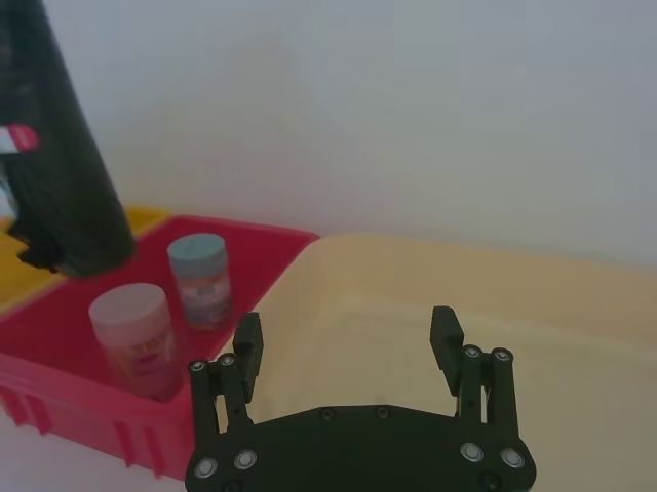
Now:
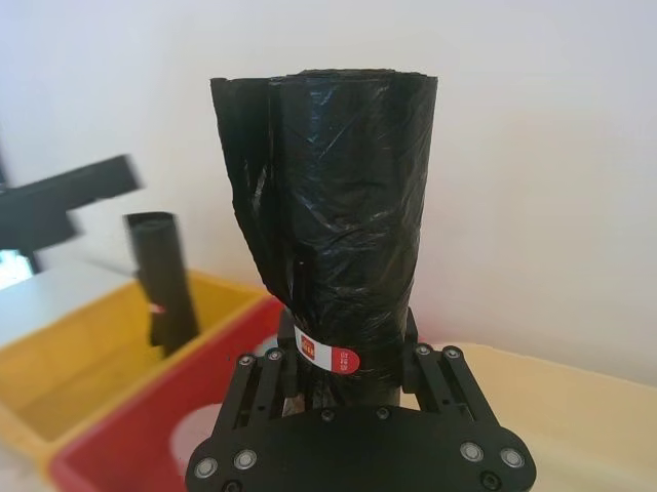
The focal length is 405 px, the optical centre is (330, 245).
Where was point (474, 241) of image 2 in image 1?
[360, 146]
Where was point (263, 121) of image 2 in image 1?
moved
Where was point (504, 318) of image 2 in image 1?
[387, 214]
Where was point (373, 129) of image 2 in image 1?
moved
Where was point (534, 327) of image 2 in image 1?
[410, 219]
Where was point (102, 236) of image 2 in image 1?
out of view
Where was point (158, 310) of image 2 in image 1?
hidden
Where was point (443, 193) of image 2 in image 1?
[333, 103]
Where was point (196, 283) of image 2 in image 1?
hidden
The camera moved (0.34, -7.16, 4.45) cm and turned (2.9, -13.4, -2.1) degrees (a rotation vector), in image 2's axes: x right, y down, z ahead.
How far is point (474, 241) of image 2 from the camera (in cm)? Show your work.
In image 1: (360, 146)
Lens distortion: small
Without the rotation = (360, 146) rotated by (-2.9, 13.4, 2.1) degrees = (461, 166)
Shift in y = 166 − 241 = -75 px
Pixels from centre = 166 − 245 = -79 px
Depth = (focal length × move down − pixels from centre × move ahead) / shift = (405 × (-7.16) − (-79) × 4.45) / (-75) = (-2899.8 − (-351.55)) / (-75) = -2548.25 / (-75) = 34.0 cm
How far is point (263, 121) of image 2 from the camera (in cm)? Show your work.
In image 1: it moved, so can't triangulate
Depth by eye ≈ 10.6 cm
